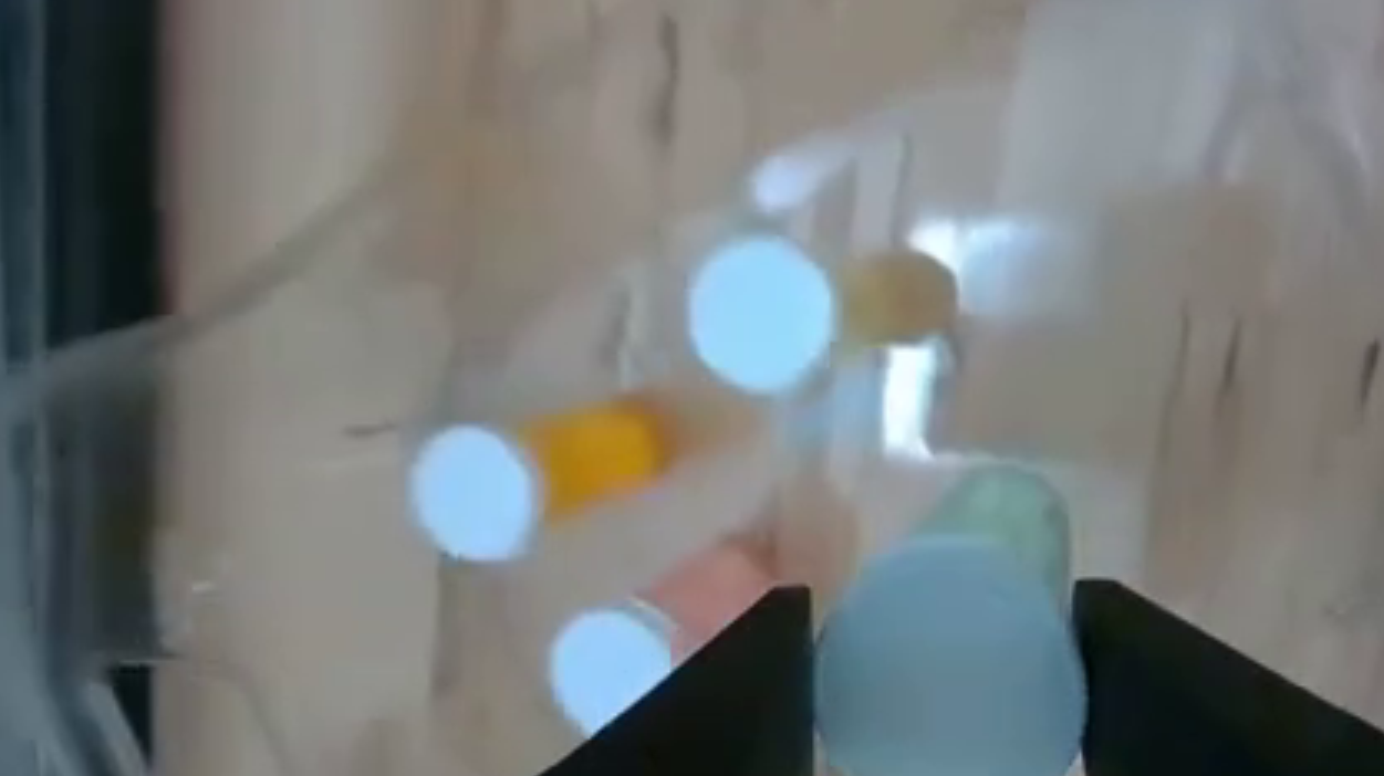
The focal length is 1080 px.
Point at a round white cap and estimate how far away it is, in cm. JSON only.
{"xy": [612, 661], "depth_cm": 21.6}
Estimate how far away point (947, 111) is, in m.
0.24
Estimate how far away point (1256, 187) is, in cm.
22.6
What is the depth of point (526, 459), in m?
0.21
